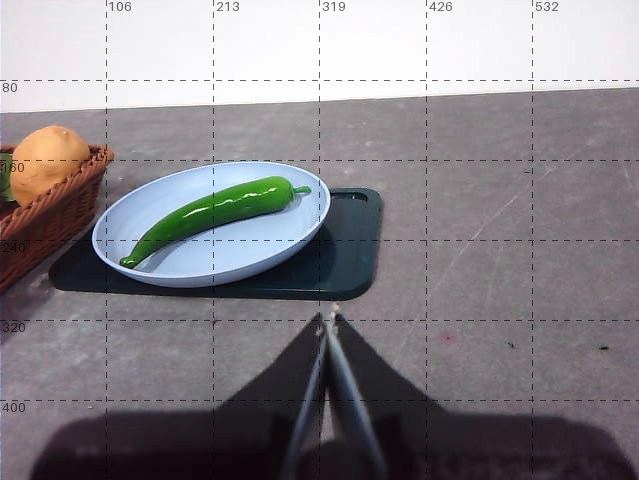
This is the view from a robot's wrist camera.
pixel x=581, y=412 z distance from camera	9.2 in
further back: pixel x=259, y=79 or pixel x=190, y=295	pixel x=259, y=79
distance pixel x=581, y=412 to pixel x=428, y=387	3.0 in
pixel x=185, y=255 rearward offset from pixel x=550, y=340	4.0 in
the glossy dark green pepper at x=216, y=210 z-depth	15.4 in
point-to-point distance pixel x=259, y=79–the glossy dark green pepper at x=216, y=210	15.9 in
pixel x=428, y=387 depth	10.0 in
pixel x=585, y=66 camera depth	25.6 in
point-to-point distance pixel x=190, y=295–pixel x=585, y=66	25.1 in
